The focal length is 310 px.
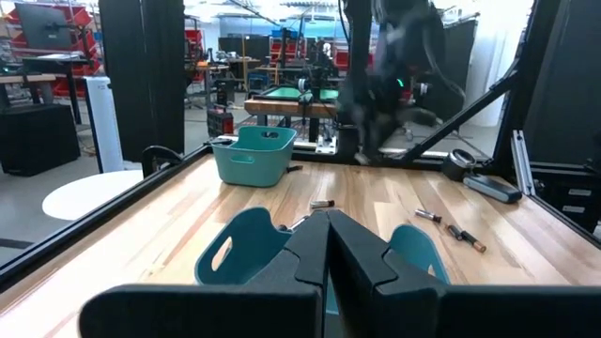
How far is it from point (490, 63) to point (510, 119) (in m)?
4.21

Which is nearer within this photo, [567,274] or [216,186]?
[567,274]

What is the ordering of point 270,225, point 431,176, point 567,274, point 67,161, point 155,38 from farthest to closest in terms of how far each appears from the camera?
point 67,161, point 155,38, point 431,176, point 567,274, point 270,225

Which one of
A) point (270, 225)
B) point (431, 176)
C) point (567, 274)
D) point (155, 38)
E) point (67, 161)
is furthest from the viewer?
point (67, 161)

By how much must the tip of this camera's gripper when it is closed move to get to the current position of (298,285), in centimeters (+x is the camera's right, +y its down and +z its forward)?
(-1.1, 0.2, -5.3)

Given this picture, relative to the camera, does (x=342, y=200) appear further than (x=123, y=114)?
No

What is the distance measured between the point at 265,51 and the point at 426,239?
4874 mm

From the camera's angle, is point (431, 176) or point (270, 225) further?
point (431, 176)

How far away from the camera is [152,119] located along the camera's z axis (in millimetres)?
2894

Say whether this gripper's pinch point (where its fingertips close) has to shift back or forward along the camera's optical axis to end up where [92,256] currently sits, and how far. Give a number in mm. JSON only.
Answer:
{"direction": "forward", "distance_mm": 276}

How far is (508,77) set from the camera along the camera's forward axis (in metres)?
0.66

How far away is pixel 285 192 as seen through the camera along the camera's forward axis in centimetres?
59.8

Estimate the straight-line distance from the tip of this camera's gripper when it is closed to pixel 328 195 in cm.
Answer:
48.1

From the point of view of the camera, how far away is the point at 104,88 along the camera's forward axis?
221.9cm

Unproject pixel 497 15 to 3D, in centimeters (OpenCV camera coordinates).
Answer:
(256.0, -205.4, 395.5)

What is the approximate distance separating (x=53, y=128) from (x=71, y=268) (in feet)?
11.77

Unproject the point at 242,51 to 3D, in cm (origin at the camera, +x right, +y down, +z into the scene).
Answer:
(-93.9, -188.9, 475.4)

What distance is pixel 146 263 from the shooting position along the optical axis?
1.242 feet

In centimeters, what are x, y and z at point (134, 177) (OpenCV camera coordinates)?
(-63.0, 2.4, 113.5)

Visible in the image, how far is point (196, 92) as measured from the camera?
207.74 inches

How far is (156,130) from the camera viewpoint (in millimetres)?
2949

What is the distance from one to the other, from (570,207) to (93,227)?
102.1 cm

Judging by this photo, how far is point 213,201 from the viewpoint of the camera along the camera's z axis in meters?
0.55

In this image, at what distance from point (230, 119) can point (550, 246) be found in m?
4.07

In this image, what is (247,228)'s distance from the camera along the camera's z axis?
0.33 m

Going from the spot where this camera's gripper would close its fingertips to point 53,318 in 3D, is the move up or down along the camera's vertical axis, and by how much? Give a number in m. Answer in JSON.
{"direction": "down", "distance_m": 0.125}

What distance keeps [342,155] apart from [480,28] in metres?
4.65
